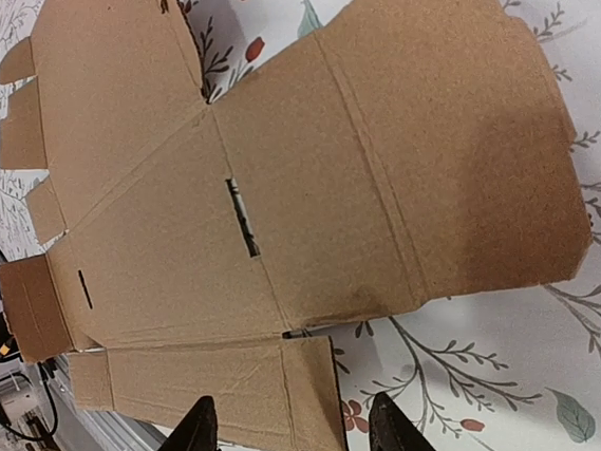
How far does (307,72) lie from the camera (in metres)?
0.106

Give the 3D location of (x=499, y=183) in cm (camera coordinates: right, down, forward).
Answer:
(5.1, -1.1, 8.3)

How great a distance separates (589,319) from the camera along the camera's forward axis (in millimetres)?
75

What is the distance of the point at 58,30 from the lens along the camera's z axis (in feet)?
0.625

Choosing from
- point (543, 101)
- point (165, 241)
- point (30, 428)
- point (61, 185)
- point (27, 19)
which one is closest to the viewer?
point (543, 101)

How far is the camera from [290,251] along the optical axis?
0.401 ft

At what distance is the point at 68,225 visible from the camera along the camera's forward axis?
0.224 m

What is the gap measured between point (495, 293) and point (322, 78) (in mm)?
81

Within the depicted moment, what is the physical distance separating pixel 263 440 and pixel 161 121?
0.462 ft

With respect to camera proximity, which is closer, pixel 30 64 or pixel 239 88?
pixel 239 88

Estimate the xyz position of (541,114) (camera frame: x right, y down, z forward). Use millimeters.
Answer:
(60, -28, 73)

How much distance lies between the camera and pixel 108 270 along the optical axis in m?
0.197

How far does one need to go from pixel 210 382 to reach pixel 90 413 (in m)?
0.301

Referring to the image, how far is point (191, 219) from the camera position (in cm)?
14.6

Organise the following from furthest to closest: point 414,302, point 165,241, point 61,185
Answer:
point 61,185 > point 165,241 > point 414,302

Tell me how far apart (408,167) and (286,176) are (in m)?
0.041

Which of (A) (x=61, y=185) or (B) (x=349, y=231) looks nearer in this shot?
(B) (x=349, y=231)

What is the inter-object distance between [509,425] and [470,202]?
2.95 inches

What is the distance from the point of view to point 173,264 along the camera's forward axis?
15.7 cm

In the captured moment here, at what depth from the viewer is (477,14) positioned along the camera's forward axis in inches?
2.96

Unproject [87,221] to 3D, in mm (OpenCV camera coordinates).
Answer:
(-137, -3, 204)

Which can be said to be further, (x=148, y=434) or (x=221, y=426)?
(x=148, y=434)

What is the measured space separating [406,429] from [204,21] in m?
0.152
